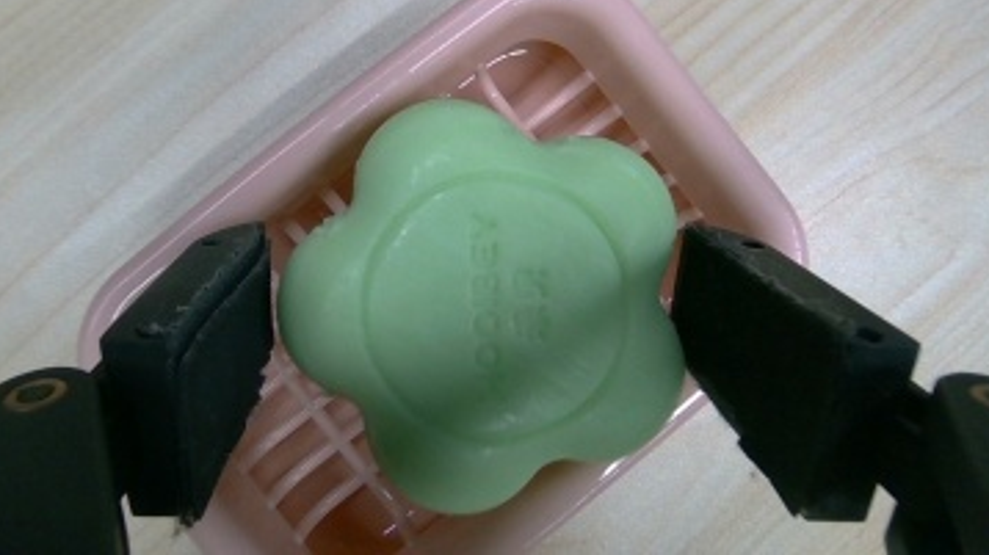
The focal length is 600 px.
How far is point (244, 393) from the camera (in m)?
0.08
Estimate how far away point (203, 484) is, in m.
0.07
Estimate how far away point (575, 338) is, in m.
0.09
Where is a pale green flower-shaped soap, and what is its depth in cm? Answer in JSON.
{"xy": [471, 313], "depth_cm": 8.8}
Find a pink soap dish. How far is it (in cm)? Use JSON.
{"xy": [542, 48], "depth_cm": 12.5}
